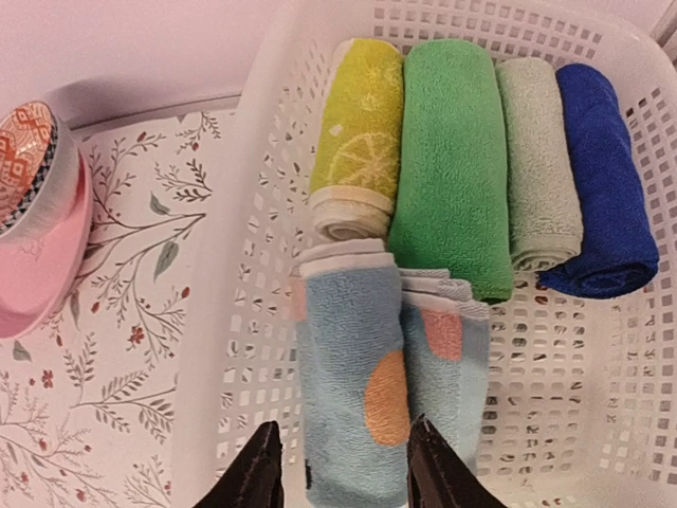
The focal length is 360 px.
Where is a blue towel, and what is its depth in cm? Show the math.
Pixel: (346, 295)
Opposite edges: (301, 378), (404, 372)
Span in the image = sqrt((404 - 301)^2 + (378 - 372)^2) = 103 px
Physical span ≈ 4.6 cm
Distance = focal length * physical span / span in the image = 360 * 4.6 / 103 = 16.1 cm
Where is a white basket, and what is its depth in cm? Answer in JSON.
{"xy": [579, 433], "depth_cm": 18.5}
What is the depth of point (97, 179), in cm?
26.7
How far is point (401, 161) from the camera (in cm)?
19.4
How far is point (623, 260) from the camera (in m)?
0.154
